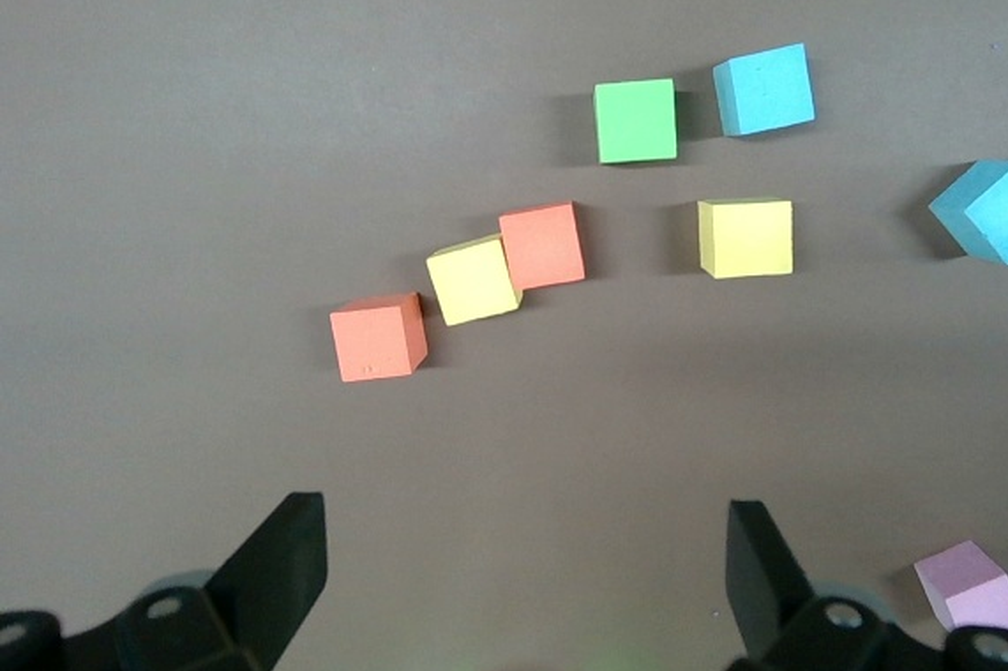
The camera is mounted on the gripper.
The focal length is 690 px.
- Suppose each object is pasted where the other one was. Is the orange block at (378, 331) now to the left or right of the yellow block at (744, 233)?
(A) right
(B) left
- (A)
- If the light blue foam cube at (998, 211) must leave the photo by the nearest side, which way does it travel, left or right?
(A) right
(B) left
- (A)
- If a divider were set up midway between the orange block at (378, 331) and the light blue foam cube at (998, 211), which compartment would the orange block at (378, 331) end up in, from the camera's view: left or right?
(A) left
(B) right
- (A)
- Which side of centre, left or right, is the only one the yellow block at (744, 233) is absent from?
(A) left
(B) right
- (A)
